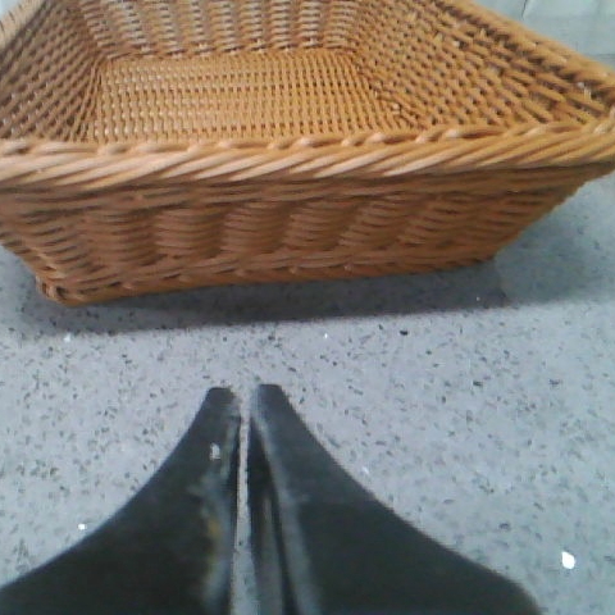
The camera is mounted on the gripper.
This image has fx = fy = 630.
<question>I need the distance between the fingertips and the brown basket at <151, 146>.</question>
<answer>9.5 cm.</answer>
